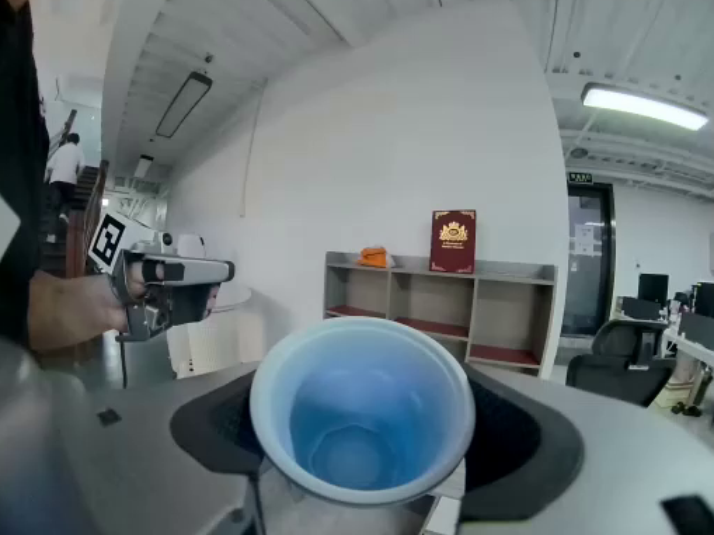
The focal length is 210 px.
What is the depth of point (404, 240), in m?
0.91
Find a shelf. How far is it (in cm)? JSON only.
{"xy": [438, 298], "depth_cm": 84.3}
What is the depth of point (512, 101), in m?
0.67
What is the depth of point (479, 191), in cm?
76.4
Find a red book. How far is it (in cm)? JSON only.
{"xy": [453, 242], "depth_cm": 72.1}
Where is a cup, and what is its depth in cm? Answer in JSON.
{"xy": [362, 406], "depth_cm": 10.0}
